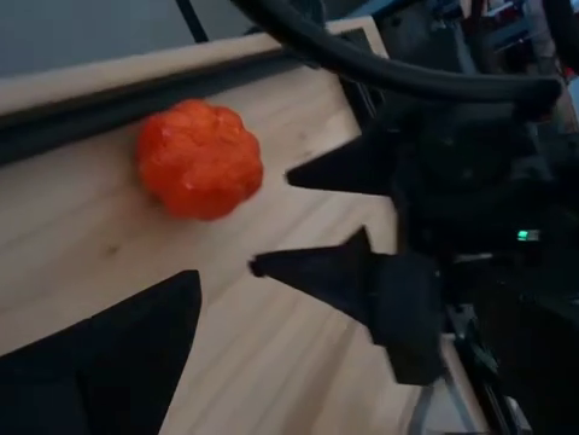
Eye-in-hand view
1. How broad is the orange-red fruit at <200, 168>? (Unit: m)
approximately 0.069 m
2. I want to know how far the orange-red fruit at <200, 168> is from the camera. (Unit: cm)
approximately 22.2 cm
